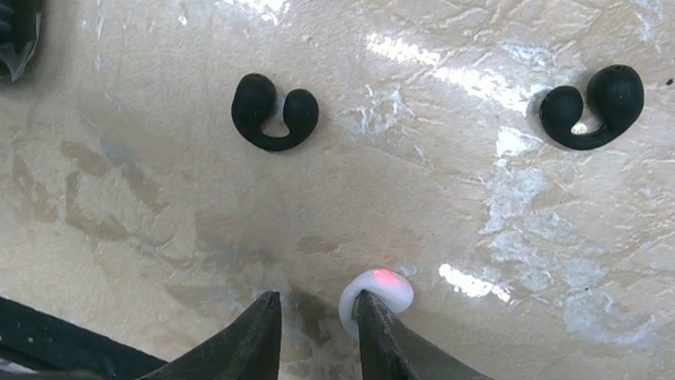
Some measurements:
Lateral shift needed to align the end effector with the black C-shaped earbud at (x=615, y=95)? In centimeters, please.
8.4 cm to the right.
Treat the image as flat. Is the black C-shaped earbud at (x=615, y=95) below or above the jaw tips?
Above.
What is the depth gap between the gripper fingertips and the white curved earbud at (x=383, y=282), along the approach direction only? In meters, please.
Roughly 0.008 m.
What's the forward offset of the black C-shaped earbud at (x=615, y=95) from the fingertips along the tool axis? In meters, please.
Roughly 0.032 m.
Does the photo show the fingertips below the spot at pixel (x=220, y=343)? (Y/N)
N.
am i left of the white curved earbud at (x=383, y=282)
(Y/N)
Y.
